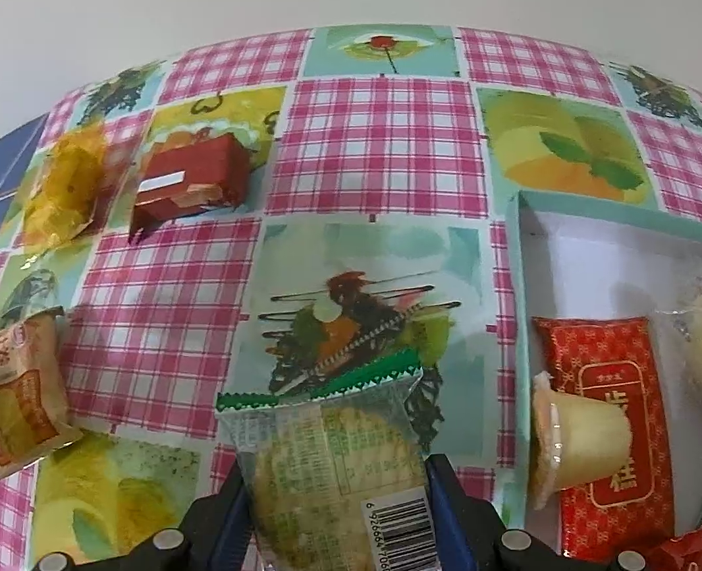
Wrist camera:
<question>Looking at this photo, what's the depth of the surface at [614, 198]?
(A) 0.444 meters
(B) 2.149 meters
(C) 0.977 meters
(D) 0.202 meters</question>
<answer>D</answer>
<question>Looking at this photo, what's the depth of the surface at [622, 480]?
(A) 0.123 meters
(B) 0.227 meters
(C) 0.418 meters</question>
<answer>A</answer>
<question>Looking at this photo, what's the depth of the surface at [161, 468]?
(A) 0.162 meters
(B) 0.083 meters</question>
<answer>A</answer>
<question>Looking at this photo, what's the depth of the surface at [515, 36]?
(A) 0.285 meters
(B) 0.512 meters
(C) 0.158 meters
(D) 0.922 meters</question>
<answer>A</answer>
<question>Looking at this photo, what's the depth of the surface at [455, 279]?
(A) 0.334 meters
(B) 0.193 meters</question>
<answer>B</answer>
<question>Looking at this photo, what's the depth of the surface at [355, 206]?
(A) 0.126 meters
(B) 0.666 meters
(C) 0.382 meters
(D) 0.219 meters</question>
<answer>D</answer>
